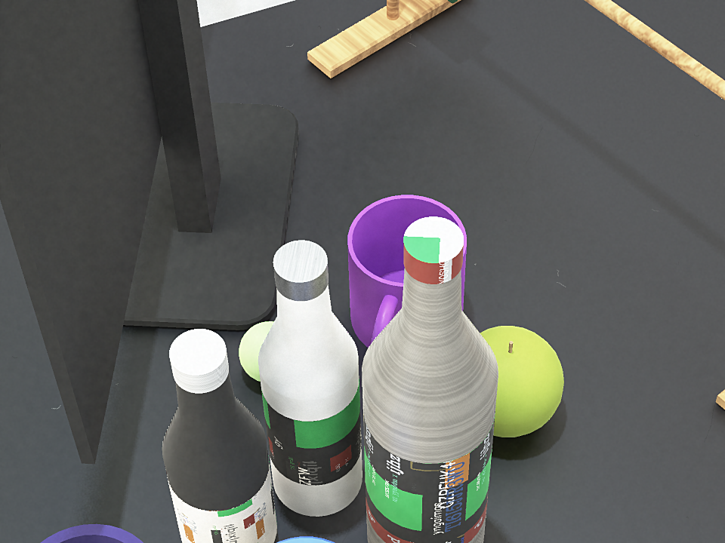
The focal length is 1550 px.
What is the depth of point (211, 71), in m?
1.275
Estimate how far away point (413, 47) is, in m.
1.288
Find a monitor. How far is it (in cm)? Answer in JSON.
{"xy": [97, 179], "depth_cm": 89.3}
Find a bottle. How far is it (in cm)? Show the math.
Pixel: (429, 403)
Edges: (362, 379), (498, 379)
Apparent size = 498 - 362 = 136 px
Real size ≈ 7.5 cm
Distance from the camera = focal length * real size / apparent size = 1550 * 7.5 / 136 = 85.5 cm
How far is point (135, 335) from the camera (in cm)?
110.9
